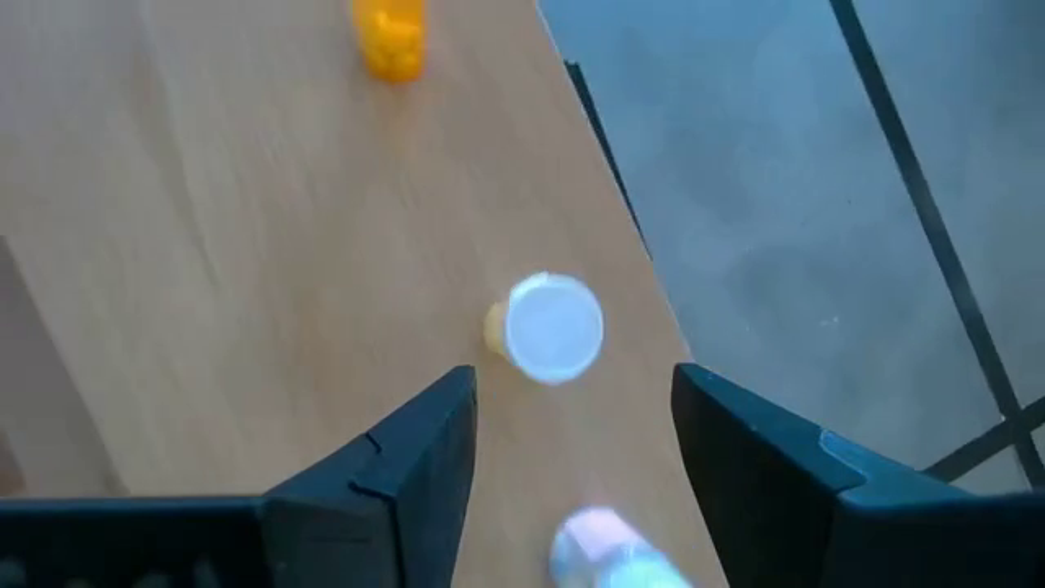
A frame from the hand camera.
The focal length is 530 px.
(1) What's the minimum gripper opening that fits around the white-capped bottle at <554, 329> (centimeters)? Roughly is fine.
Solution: 3
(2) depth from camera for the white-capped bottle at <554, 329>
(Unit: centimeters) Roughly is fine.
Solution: 13
